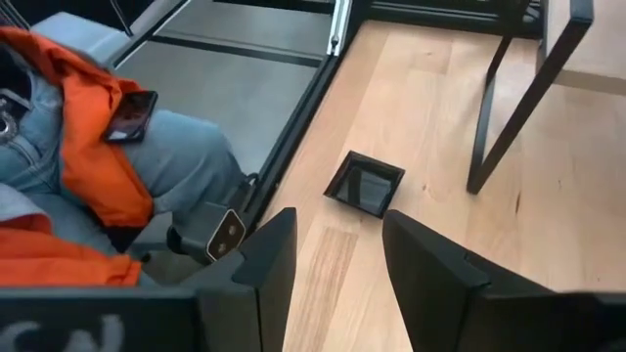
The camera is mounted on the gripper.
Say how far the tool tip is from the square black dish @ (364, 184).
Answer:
~21.6 centimeters
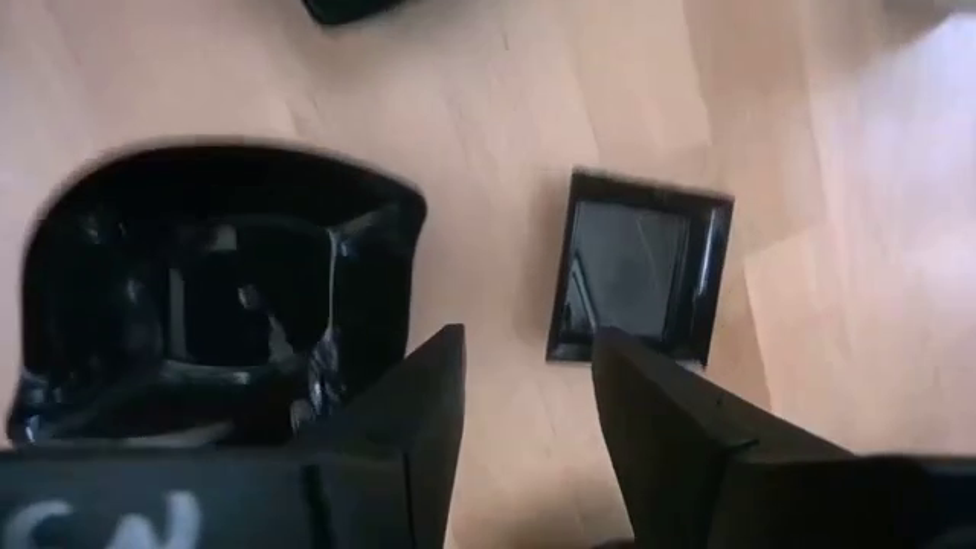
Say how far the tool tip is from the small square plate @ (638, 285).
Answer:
~8.6 centimeters
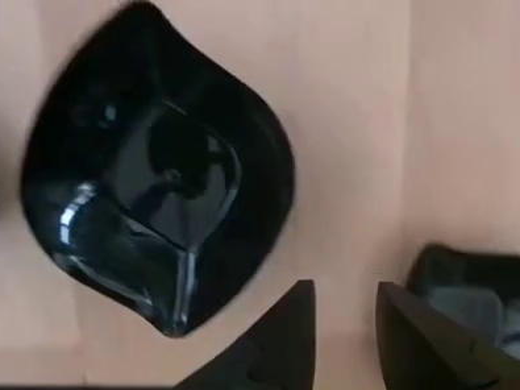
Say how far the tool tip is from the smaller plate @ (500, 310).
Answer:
~8.7 centimeters
